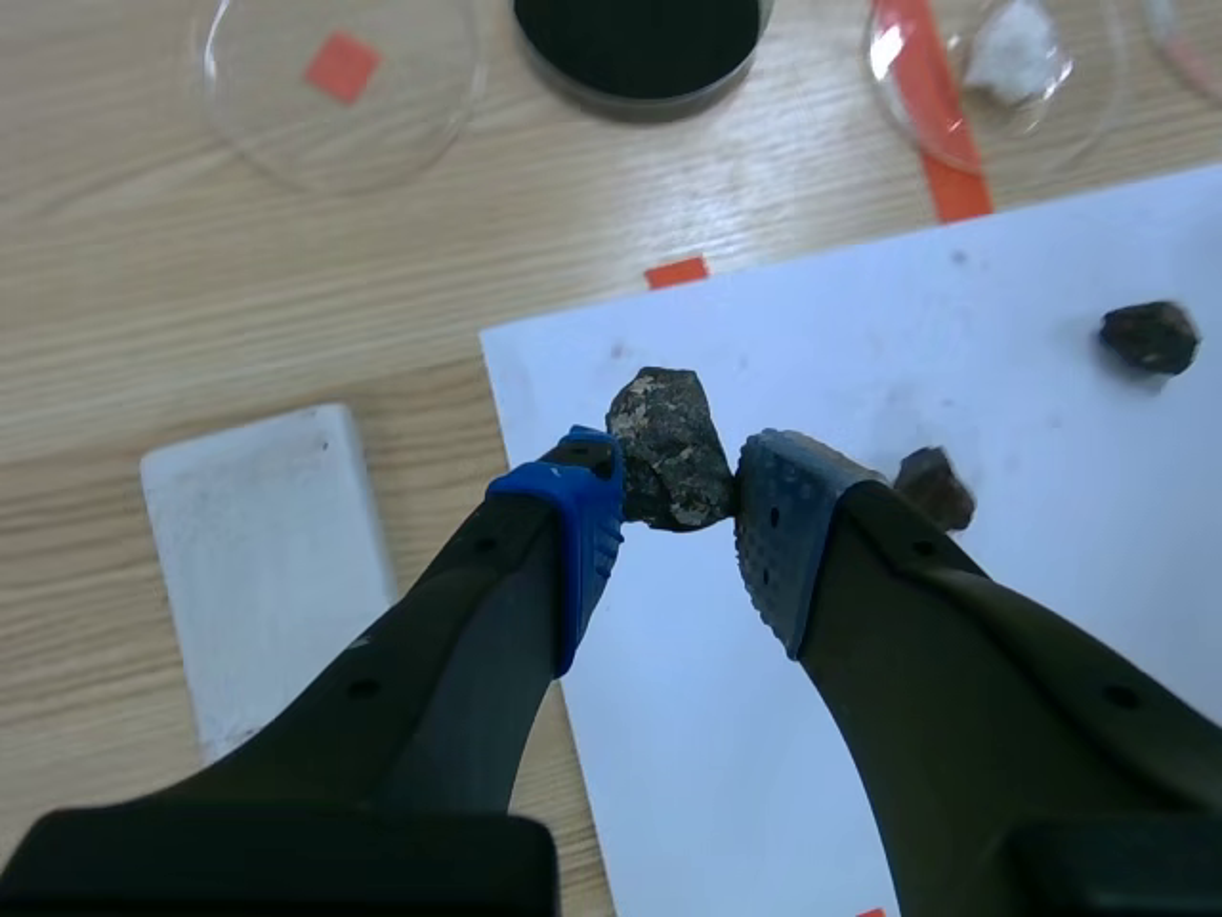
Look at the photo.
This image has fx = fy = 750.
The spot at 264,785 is 164 mm above the work surface.
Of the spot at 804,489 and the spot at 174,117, the spot at 174,117 is lower.
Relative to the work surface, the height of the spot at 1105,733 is 166 mm.
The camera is 234 mm above the work surface.
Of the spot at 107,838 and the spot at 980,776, the spot at 107,838 is higher.
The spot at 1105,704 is 162 mm above the work surface.
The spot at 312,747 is 160 mm above the work surface.
